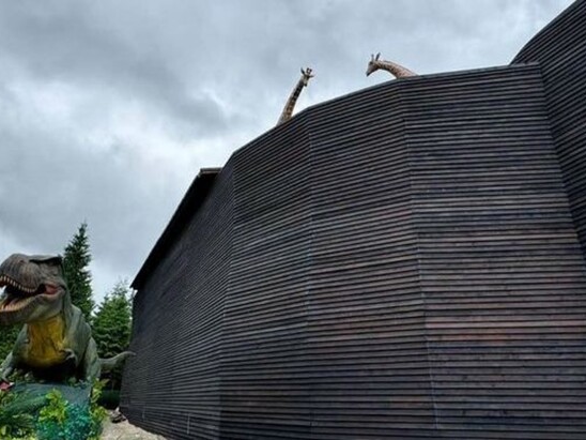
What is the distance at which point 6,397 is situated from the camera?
401cm

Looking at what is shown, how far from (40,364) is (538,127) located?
7710 millimetres

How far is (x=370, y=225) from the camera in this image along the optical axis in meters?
7.72

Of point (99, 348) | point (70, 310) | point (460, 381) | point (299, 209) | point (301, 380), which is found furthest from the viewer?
point (99, 348)

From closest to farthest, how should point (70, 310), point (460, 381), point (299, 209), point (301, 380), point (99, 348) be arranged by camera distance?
point (70, 310), point (460, 381), point (301, 380), point (299, 209), point (99, 348)

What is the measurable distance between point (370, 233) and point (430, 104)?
259 centimetres

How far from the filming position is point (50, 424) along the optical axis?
3.94 meters

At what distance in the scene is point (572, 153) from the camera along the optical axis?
22.7 ft

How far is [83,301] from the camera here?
30830 mm

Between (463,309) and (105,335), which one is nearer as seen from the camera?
(463,309)

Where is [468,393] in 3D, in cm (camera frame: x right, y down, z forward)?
(237, 233, 606)

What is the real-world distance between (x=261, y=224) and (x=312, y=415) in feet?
13.2

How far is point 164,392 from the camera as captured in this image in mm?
13527

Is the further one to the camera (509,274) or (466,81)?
(466,81)

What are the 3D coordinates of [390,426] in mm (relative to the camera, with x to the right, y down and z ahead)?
(1376, 2894, 6346)

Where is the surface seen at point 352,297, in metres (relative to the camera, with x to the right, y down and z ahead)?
(0.98, 1.26, 7.43)

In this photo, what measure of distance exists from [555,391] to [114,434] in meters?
12.4

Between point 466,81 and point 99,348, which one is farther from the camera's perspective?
point 99,348

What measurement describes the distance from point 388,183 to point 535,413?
4005 mm

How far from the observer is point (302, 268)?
8.30 meters

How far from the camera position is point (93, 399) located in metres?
4.64

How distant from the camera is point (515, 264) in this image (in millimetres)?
6624

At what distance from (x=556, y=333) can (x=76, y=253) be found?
3264cm
